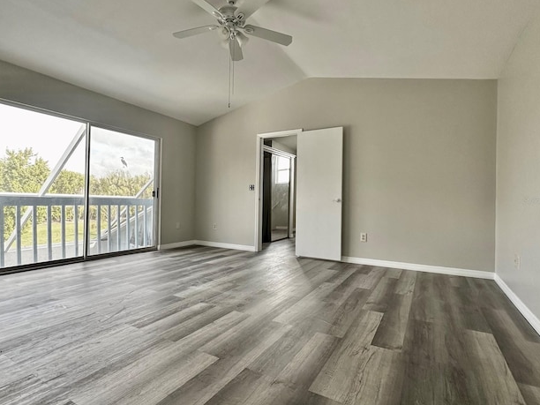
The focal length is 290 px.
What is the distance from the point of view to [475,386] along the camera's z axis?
138 cm

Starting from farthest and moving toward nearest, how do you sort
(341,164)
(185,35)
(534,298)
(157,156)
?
(157,156)
(341,164)
(185,35)
(534,298)

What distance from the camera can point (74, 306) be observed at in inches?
89.7

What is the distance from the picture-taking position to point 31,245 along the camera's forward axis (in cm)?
347

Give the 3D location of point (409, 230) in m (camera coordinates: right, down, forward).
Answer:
(1.77, 0.36, 3.61)

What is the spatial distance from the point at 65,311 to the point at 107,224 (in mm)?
2254

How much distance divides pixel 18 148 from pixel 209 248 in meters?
2.87

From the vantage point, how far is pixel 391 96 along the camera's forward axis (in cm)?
373

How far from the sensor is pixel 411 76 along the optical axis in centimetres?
355

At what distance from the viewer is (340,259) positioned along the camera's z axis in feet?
13.0

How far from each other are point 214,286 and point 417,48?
10.3 ft

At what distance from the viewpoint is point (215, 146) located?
5243 millimetres

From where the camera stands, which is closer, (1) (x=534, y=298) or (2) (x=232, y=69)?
(1) (x=534, y=298)

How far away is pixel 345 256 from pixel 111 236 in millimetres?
3408

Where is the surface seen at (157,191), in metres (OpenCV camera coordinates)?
(-1.87, -0.18, 4.82)

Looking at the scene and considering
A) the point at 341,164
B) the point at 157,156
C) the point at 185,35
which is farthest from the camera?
the point at 157,156

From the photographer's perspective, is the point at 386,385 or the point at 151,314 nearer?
the point at 386,385

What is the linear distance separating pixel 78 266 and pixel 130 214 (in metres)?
1.15

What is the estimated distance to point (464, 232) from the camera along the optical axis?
3352mm

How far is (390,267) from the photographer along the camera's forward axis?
12.1 feet

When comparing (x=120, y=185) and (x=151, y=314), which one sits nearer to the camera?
(x=151, y=314)

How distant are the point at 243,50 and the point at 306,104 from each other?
130cm

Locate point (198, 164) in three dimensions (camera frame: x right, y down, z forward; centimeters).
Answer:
(-134, -72, 545)
